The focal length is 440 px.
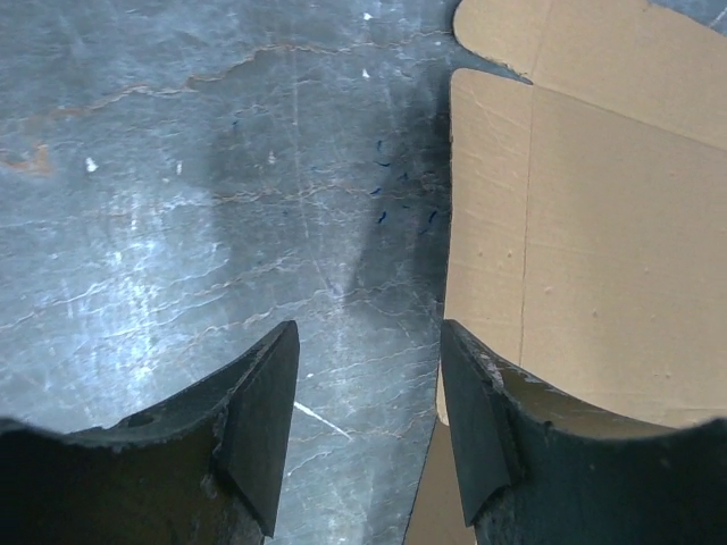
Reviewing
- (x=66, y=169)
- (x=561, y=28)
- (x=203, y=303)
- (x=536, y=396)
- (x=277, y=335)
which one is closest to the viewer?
(x=536, y=396)

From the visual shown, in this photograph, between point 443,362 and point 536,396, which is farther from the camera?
point 443,362

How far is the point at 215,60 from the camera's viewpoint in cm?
18.2

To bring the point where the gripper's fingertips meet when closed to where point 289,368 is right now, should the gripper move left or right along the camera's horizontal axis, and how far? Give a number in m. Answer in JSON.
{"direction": "left", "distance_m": 0.021}

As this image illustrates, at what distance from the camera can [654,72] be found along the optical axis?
0.252 meters

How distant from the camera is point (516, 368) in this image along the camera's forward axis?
0.099m

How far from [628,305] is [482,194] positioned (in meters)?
0.127

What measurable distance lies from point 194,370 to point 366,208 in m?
0.115

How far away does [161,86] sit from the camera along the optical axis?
178mm

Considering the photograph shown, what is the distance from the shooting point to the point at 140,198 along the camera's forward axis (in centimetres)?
18.6

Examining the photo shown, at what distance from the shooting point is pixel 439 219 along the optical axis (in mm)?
233

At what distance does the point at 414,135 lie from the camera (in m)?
0.217

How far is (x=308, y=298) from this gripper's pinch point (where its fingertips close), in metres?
0.078

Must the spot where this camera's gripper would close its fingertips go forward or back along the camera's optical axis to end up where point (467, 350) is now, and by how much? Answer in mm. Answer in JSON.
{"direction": "back", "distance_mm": 38}

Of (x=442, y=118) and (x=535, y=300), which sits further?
(x=535, y=300)

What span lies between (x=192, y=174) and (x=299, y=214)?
1.95 inches

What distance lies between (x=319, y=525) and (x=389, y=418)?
7.7 centimetres

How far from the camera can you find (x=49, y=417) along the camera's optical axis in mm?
197

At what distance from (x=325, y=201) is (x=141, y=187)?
80 millimetres

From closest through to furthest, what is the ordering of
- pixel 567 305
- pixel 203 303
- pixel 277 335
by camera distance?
pixel 277 335 < pixel 203 303 < pixel 567 305

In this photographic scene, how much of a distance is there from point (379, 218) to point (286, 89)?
0.242 feet

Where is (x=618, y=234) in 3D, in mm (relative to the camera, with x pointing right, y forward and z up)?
(154, 273, 23)

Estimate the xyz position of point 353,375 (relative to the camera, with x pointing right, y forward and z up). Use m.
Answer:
(-0.009, 0.241, -0.056)

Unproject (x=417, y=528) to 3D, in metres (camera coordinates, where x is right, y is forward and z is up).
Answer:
(0.030, 0.284, -0.166)

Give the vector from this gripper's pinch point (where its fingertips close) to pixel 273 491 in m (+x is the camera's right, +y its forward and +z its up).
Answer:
(-0.021, -0.042, -0.034)

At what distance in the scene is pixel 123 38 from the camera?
0.558ft

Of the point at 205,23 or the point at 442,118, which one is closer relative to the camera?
the point at 205,23
